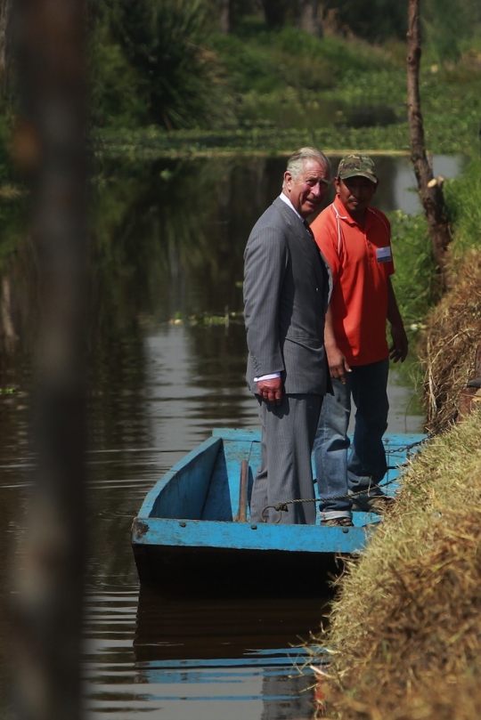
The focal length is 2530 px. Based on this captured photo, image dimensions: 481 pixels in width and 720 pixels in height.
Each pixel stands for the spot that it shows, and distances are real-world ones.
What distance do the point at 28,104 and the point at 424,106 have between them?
68654 millimetres

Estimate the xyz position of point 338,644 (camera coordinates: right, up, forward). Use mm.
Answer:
(304, -888, 7894)

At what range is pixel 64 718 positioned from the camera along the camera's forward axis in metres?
3.37

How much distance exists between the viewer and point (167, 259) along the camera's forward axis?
30695 millimetres

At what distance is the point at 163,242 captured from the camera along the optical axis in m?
33.3

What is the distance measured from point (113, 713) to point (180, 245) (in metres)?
24.4

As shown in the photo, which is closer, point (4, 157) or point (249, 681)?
point (249, 681)

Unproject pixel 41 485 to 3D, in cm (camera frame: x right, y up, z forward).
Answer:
(-27, -17, 337)

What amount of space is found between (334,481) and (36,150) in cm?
835

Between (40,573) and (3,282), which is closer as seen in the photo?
(40,573)

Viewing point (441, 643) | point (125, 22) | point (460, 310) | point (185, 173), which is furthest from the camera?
point (125, 22)

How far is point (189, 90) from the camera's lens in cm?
6057

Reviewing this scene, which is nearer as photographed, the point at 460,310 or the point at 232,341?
the point at 460,310

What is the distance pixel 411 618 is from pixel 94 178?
340 cm

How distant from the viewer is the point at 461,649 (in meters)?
6.27

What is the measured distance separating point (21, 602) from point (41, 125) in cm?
63

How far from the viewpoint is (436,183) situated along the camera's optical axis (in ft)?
69.4

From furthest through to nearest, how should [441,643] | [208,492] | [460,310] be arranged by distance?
[460,310] > [208,492] > [441,643]

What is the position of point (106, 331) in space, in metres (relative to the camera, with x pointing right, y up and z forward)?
(-1.20, 0.25, 22.64)

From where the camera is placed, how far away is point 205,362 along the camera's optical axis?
20.4 m

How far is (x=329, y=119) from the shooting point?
2687 inches

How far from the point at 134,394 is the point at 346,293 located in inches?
257

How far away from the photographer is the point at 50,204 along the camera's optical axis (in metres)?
3.32
